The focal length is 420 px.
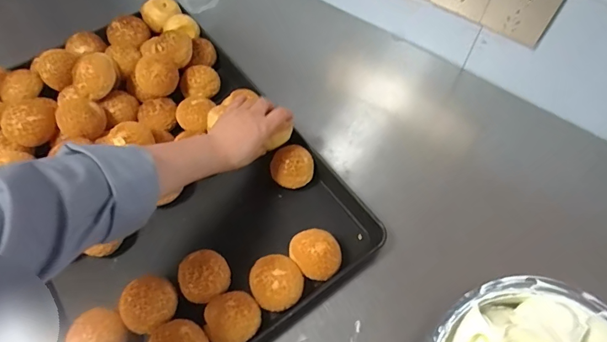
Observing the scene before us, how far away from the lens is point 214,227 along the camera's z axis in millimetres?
591

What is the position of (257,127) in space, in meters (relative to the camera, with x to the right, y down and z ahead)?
(-0.057, -0.053, 0.514)

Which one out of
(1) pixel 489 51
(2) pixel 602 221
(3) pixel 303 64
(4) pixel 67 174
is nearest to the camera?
(4) pixel 67 174

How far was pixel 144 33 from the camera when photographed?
2.259ft

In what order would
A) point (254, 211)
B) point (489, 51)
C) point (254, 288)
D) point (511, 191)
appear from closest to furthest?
point (254, 288), point (254, 211), point (489, 51), point (511, 191)

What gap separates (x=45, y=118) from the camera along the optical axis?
56.4 cm

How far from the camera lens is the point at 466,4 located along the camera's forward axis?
628mm

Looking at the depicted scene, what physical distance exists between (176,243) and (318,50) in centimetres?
52.8

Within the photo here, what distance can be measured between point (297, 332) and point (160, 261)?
0.678 feet

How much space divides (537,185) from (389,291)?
444 mm

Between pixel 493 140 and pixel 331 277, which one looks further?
pixel 493 140

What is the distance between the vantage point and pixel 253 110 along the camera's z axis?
535 mm

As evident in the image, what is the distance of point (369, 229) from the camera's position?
0.57 m

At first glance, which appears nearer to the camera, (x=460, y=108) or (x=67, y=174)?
(x=67, y=174)

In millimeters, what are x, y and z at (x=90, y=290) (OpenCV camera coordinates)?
(-271, 152, 529)

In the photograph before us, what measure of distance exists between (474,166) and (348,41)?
36.6cm

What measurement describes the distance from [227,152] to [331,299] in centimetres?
22.6

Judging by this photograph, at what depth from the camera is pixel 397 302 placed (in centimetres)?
52.2

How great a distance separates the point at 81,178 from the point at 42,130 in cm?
29.5

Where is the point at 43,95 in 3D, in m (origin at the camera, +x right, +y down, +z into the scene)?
(-0.389, -0.113, 0.616)

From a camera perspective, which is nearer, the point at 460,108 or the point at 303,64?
the point at 460,108

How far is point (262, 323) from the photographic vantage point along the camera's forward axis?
497mm

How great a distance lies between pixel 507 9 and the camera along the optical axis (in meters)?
0.59
